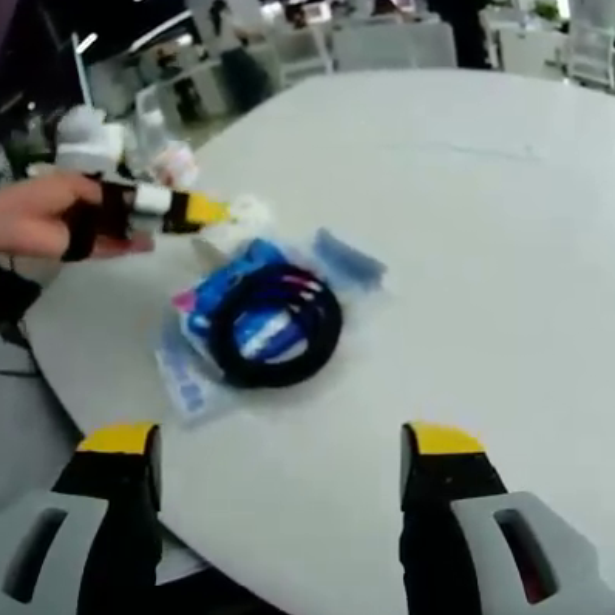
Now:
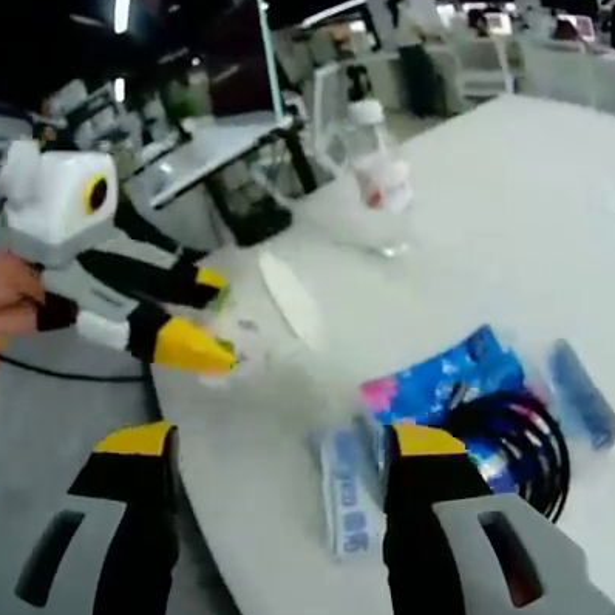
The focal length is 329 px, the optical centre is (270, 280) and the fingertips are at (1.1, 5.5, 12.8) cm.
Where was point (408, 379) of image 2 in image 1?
[206, 287]
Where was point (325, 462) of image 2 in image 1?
[156, 355]
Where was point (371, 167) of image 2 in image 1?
[163, 160]
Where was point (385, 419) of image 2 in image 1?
[191, 314]
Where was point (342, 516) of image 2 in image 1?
[179, 388]
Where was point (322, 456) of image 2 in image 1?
[153, 352]
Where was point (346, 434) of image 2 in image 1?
[169, 334]
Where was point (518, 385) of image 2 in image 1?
[281, 263]
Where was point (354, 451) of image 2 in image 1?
[176, 344]
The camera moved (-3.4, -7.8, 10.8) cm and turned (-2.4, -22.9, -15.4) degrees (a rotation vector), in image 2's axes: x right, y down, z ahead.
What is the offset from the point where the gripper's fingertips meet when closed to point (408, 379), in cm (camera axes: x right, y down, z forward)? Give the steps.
Same point in image 1: (206, 287)
Lens distortion: too large to triangulate
Depth: about 21.7 cm
Right of the camera: about 10.1 cm
Down from the camera: about 7.2 cm
From the fingertips = (right, down, depth) - fingertips = (10.1, 7.2, 21.7) - (1.1, 5.5, 12.8) = (9.0, 1.7, 8.9) cm
If I closed now, would that point be between the fingertips? no
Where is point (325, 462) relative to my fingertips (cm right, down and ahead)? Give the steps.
Same point in image 1: (156, 355)
Lens distortion: too large to triangulate
Depth: about 19.2 cm
Right of the camera: about 3.6 cm
Down from the camera: about 12.1 cm
From the fingertips = (right, down, depth) - fingertips = (3.6, 12.1, 19.2) - (1.1, 5.5, 12.8) = (2.5, 6.6, 6.4) cm
If I closed now, would that point be between the fingertips? no
